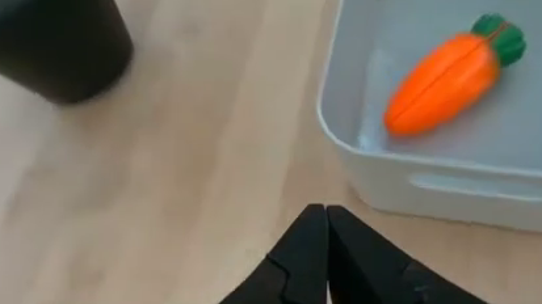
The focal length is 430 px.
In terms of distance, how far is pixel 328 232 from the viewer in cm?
8.8

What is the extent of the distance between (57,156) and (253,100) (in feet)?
0.480

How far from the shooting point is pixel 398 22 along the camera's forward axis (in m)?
0.290

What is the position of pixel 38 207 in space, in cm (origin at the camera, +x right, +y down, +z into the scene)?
(-15.5, 3.7, 29.0)

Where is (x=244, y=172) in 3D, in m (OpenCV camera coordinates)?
(-0.016, 0.013, 0.265)

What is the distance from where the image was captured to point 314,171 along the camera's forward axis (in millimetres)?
254

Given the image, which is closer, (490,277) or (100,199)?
(490,277)

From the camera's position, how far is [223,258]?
0.792 ft

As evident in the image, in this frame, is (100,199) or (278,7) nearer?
(100,199)

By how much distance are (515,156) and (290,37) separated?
170 mm

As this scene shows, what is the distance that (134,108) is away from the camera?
1.022 ft

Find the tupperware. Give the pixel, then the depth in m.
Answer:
(484, 71), 0.224 m

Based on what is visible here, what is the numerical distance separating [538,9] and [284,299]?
292 mm

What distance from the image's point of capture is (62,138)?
31.4 cm

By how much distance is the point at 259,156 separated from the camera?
0.268 meters

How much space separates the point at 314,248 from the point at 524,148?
0.200 metres

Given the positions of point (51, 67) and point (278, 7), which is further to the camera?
point (278, 7)

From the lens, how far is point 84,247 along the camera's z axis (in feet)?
0.875
